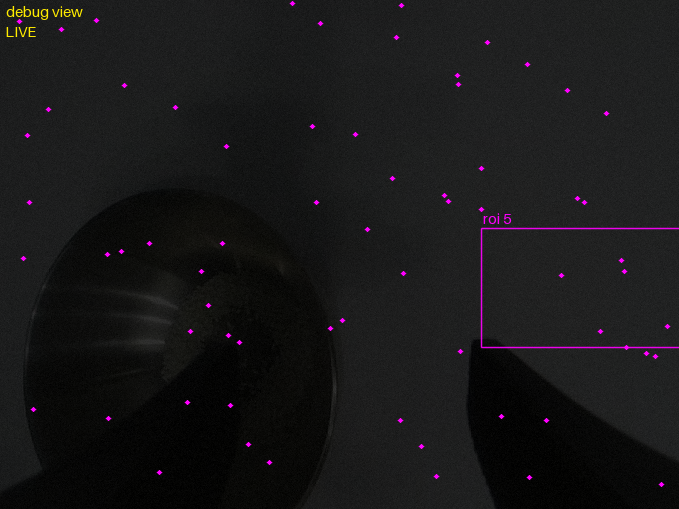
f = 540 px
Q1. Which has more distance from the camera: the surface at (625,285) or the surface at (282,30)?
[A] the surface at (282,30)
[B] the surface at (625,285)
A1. A

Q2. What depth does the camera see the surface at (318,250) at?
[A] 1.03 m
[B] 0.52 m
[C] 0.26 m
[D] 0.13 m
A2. C

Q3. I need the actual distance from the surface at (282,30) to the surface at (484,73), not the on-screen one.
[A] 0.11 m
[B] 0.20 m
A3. A

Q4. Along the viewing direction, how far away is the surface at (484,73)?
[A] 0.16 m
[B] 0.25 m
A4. B

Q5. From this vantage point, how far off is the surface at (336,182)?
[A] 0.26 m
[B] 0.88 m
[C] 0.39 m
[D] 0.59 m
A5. A

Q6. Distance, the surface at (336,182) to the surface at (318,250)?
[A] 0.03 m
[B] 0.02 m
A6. A

